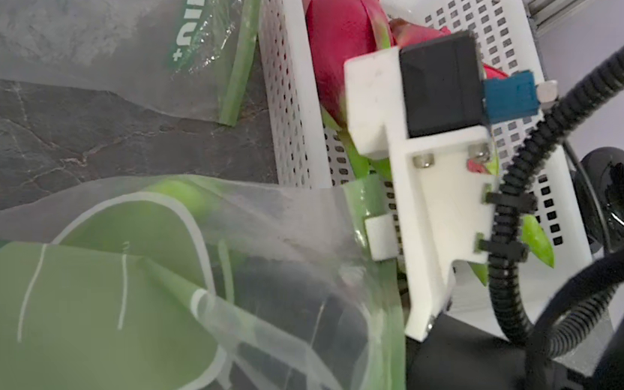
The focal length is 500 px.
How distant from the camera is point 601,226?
0.477 meters

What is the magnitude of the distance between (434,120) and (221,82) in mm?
229

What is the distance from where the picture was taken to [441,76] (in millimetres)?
160

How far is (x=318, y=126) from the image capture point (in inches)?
11.50

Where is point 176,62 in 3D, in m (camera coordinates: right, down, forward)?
(-0.086, -0.080, 0.332)

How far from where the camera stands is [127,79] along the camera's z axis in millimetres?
321

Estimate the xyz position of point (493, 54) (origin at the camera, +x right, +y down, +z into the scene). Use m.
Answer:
(0.173, -0.125, 0.474)

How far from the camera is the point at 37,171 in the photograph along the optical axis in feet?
0.998

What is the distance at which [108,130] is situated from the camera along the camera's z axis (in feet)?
1.093

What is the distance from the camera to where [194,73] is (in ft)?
1.129

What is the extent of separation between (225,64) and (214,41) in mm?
18

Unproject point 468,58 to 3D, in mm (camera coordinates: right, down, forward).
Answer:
(50, -40, 158)

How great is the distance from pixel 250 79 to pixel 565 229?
0.284 m

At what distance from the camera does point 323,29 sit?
0.342 m

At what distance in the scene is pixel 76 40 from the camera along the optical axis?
0.285 metres
